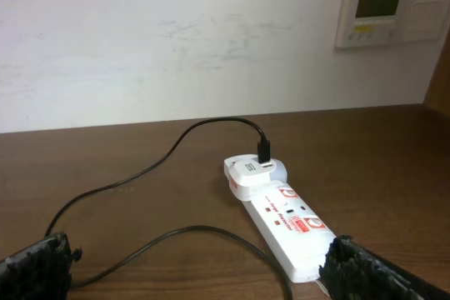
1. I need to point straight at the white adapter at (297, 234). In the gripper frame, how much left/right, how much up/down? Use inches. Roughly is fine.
It's 4 in to the right and 5 in down.
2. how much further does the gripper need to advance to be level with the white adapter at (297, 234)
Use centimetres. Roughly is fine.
Looks like 15 cm.
